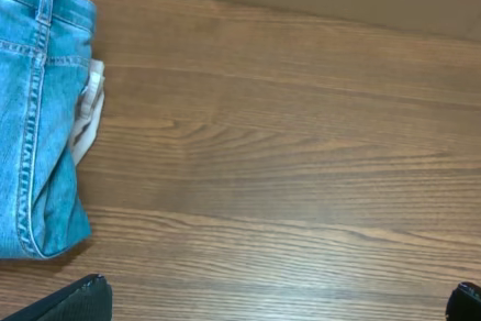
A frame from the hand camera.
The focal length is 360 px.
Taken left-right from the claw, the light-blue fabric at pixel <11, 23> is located 0.26m left.
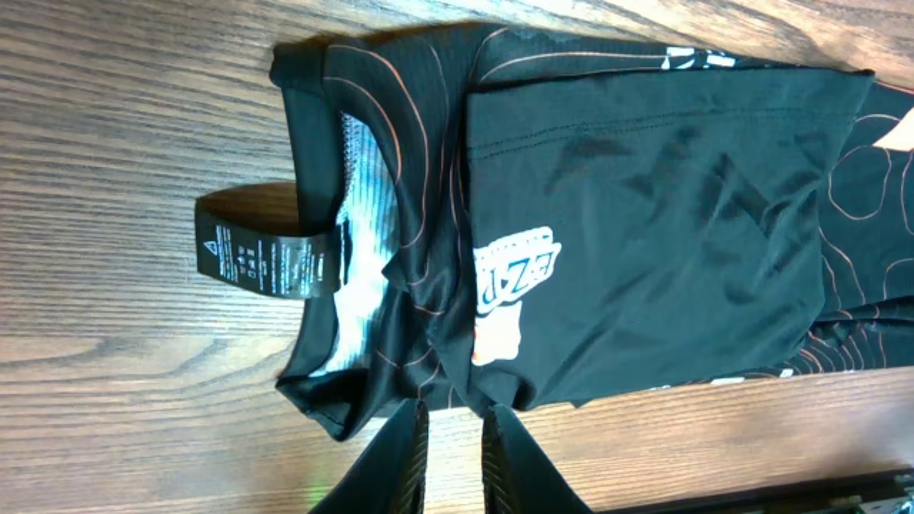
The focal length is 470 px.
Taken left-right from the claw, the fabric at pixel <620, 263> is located 0.07m right.
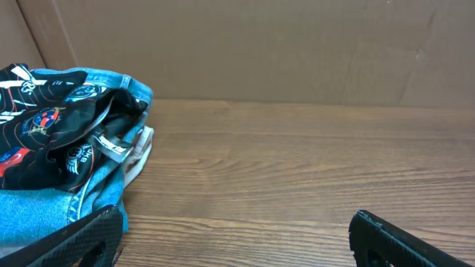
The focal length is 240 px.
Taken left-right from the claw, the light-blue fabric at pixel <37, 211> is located 0.18m left.
